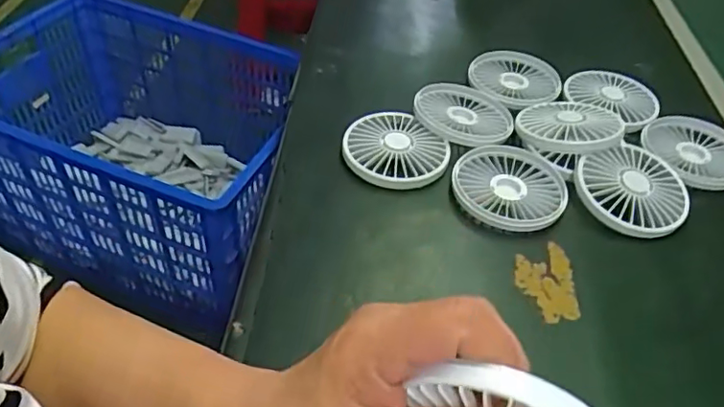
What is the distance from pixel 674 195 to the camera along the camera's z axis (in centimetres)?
45.1

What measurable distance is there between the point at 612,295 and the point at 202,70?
1098 mm

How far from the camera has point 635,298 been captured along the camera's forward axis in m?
0.399

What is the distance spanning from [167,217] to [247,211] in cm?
13.4

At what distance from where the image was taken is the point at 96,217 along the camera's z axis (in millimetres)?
1026

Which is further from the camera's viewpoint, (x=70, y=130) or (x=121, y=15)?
(x=70, y=130)

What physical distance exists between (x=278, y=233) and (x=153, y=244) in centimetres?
68.0

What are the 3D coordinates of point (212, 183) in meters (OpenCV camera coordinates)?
(-0.350, -0.047, 1.350)

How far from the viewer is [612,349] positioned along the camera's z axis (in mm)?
366

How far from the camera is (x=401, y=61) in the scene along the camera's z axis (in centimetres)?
64.0

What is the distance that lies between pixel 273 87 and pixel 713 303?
100.5cm

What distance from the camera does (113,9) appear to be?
1.161 meters

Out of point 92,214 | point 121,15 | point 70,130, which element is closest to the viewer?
point 92,214

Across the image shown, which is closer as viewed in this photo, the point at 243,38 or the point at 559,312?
the point at 559,312

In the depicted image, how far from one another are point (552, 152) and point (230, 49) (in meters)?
0.901

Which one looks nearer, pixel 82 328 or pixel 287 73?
pixel 82 328

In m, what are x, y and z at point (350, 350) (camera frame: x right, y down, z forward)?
(-0.004, 0.055, 0.215)

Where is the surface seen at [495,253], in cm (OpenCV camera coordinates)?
(10.0, 3.7, 43.0)

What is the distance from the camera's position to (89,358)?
0.280m

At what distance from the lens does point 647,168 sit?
1.548 ft

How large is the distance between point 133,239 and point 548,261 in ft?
2.714

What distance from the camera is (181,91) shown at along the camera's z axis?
1347mm

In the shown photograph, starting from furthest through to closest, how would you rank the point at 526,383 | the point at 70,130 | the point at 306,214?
the point at 70,130
the point at 306,214
the point at 526,383
